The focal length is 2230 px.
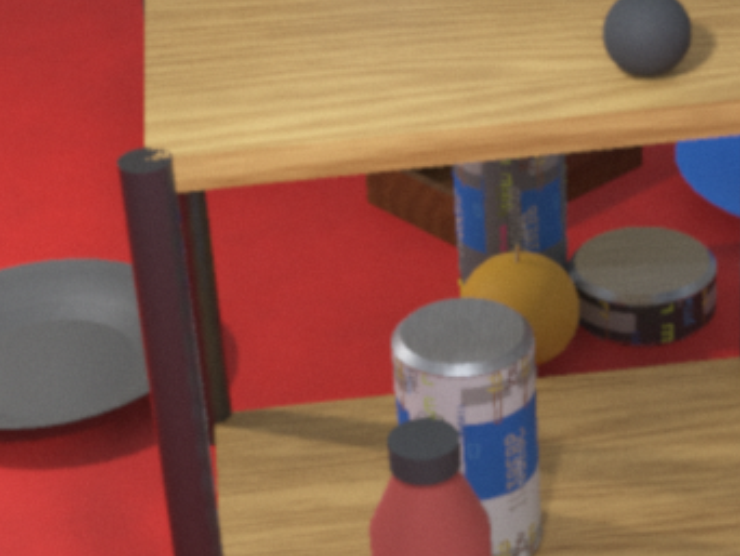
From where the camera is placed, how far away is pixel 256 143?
798 millimetres

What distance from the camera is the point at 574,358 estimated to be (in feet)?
4.118

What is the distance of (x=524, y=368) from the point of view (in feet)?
3.351

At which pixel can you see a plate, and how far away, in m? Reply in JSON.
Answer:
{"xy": [24, 347], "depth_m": 1.299}

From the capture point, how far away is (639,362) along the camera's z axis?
1.247 metres

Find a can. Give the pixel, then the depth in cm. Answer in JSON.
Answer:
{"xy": [487, 405], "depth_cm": 101.6}

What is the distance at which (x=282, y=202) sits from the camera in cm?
143.8

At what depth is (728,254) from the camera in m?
1.342
